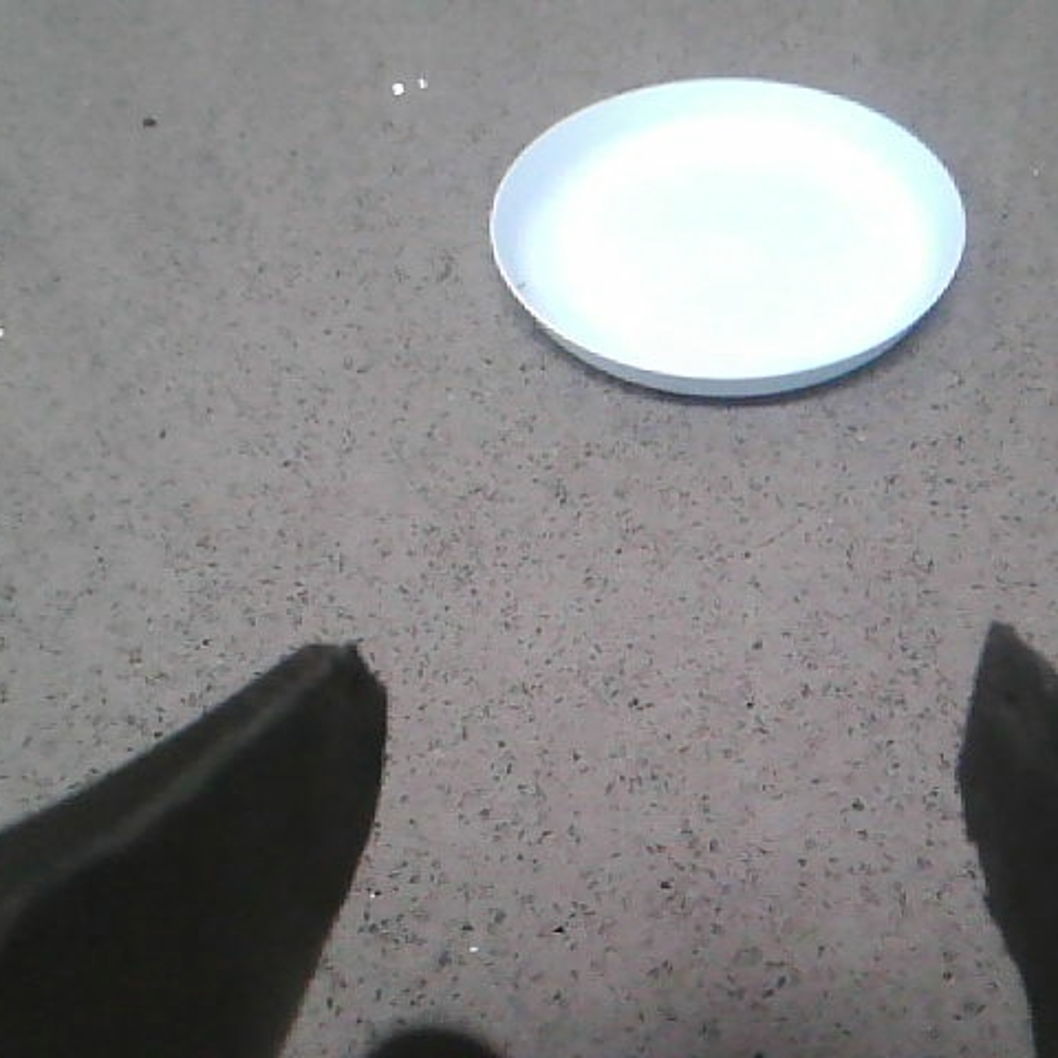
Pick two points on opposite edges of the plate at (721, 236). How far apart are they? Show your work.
Actual span: about 18.1 cm
Opposite edges: (492, 238), (964, 238)
Span in pixels = 964 - 492 = 472 px
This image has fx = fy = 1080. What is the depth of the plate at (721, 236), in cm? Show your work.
Depth = focal length * actual span / span in pixels = 1080 * 18.1 / 472 = 41.4 cm
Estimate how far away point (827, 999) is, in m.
0.263
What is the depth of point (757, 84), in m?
0.481
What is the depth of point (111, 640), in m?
0.331
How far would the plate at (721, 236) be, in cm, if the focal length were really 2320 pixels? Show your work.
Depth = focal length * actual span / span in pixels = 2320 * 18.1 / 472 = 89.0 cm
